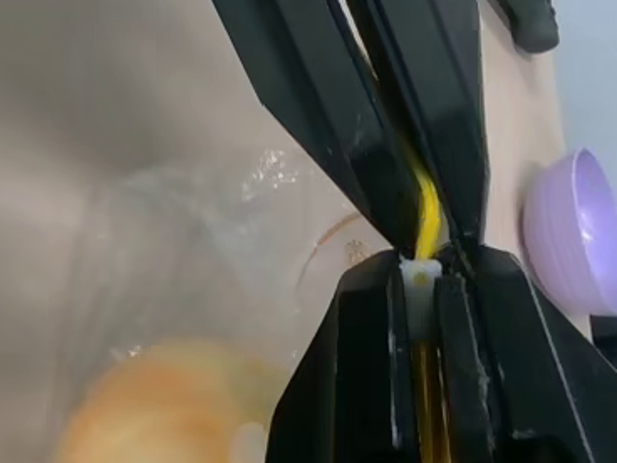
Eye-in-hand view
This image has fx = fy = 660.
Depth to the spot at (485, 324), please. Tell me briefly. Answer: Around 71 mm.
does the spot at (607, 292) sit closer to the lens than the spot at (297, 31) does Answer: no
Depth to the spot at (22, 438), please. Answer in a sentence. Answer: It's roughly 171 mm from the lens.
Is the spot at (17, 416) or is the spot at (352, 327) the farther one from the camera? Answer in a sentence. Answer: The spot at (17, 416) is further.
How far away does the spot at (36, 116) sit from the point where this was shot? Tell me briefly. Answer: Looks like 194 mm.
